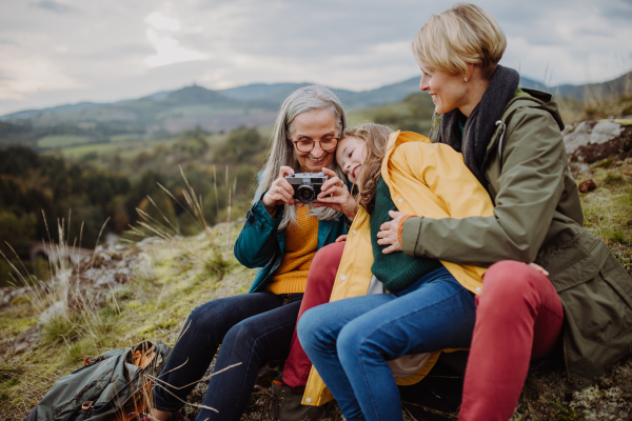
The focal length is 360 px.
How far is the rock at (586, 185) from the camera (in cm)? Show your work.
Edges: (578, 189), (595, 183)
Real span ≈ 16.4 cm
Span in pixels = √((595 − 578)² + (189 − 183)²) = 18 px
Distance = focal length × real span ÷ span in pixels = 360 × 16.4 ÷ 18 = 328.0 cm
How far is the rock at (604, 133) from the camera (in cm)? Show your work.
Edges: (591, 132), (620, 132)
Real span ≈ 30.1 cm
Span in pixels = 620 − 591 = 29 px
Distance = focal length × real span ÷ span in pixels = 360 × 30.1 ÷ 29 = 373.7 cm
